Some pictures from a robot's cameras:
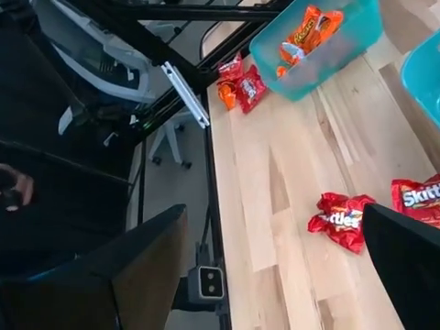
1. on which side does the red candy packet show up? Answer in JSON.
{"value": "right"}
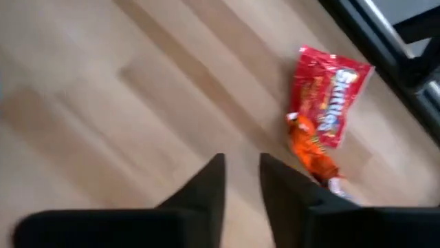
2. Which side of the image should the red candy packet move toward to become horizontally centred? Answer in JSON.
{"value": "left"}
